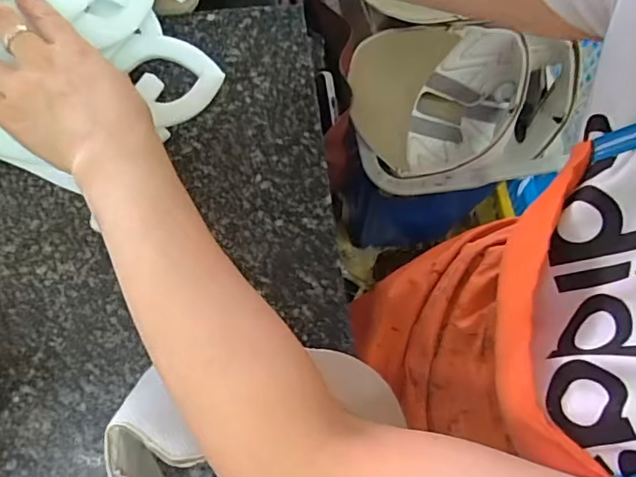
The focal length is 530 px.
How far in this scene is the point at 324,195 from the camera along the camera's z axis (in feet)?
1.422

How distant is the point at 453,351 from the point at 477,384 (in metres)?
0.037

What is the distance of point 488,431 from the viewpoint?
406mm

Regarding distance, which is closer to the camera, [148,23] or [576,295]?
[576,295]

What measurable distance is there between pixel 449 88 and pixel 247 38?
0.861 ft

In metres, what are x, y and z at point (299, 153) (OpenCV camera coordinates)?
(-0.015, -0.071, 0.445)

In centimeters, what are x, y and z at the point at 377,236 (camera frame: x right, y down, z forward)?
(12.7, -0.4, 114.4)

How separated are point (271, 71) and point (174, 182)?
205mm

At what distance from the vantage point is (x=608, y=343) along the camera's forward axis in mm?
253

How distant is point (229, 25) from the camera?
0.479 meters

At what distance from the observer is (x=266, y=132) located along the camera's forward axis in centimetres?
45.0

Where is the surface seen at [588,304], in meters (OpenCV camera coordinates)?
(0.140, 0.034, 0.274)

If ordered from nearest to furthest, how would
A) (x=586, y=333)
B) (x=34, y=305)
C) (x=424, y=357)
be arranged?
1. (x=586, y=333)
2. (x=34, y=305)
3. (x=424, y=357)

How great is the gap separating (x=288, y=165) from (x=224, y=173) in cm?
5.4

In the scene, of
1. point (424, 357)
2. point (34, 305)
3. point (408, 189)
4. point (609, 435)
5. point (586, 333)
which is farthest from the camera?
point (408, 189)

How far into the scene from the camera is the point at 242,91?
460 millimetres

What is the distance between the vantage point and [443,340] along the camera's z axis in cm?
47.0

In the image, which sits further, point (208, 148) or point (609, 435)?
point (208, 148)

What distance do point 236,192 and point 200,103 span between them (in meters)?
0.081

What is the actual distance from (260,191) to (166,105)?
102 millimetres

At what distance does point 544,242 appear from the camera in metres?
0.278

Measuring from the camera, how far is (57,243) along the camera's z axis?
0.418m

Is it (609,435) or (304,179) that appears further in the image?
(304,179)
